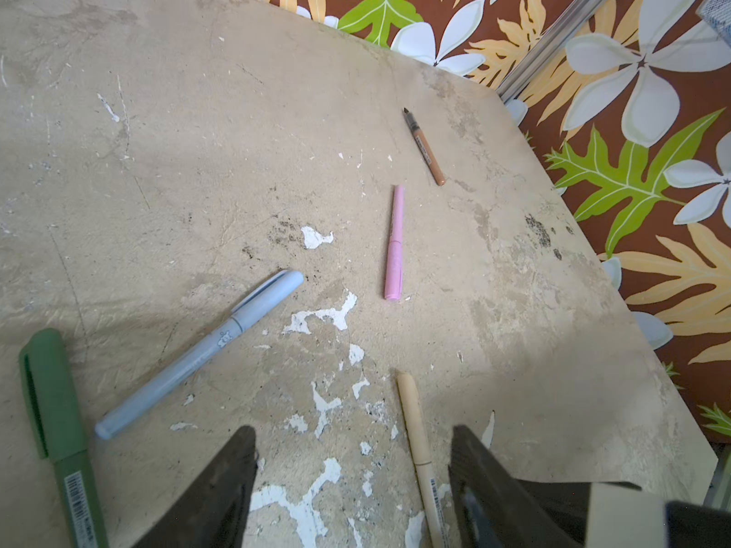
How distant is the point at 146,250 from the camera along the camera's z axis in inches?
7.54

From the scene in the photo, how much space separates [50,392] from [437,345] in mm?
257

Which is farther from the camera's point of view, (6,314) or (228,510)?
(6,314)

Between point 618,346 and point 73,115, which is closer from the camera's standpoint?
point 73,115

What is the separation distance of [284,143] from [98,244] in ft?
0.566

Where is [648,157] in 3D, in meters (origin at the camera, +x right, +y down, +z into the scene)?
(0.492, -0.190, 0.552)

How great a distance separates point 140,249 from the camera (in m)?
0.190

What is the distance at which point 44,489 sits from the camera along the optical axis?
131 mm

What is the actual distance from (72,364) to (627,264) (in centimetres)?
77.6

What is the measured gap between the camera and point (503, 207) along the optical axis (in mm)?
462

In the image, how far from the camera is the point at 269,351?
205 mm

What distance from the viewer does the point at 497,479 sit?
73mm

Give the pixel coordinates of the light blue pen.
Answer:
(202, 353)

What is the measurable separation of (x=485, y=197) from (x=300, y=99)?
27.9 cm

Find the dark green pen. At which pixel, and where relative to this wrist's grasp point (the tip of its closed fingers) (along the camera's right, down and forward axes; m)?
[59,427], offset (-0.134, 0.015, 0.039)

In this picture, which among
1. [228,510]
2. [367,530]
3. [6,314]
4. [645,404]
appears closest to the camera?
[228,510]

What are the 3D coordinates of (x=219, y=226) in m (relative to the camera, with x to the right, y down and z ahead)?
(-0.109, -0.033, 0.223)

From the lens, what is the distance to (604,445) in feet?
1.131

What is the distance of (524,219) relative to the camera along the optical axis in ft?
1.571
